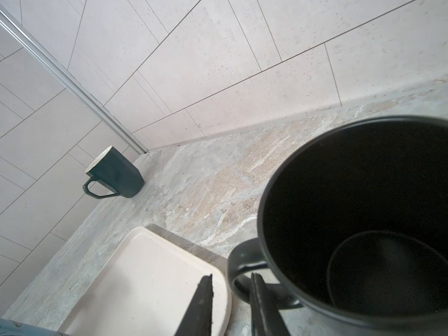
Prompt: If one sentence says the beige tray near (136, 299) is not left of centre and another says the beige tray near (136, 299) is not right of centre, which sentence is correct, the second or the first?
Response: The second.

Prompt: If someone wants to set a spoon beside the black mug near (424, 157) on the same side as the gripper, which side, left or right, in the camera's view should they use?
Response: Left.

